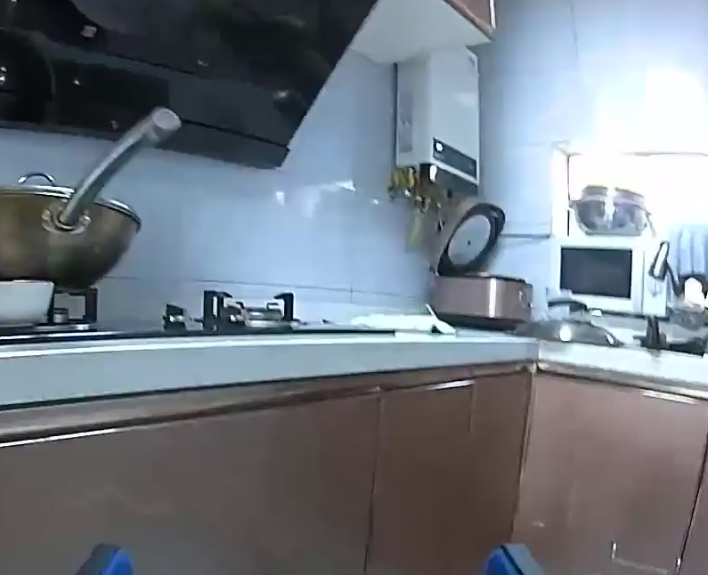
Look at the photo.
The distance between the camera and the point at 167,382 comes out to 0.519 m.
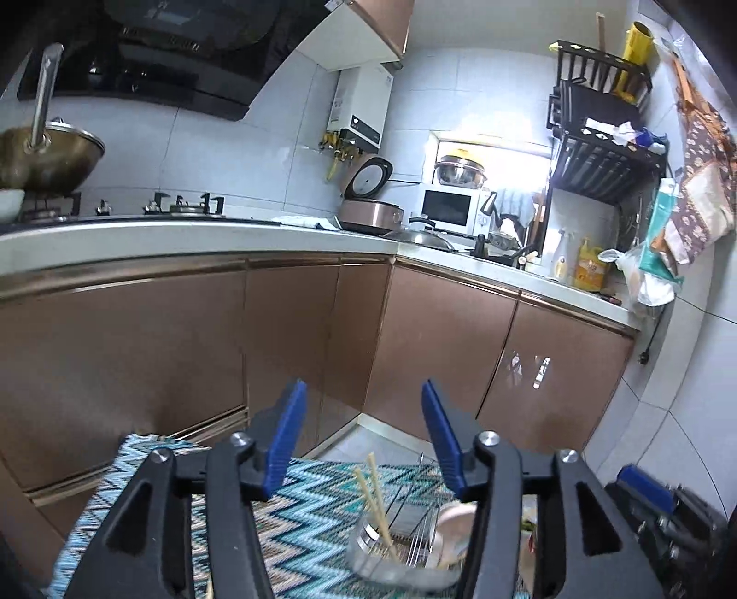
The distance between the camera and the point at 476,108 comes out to 1.190 m.
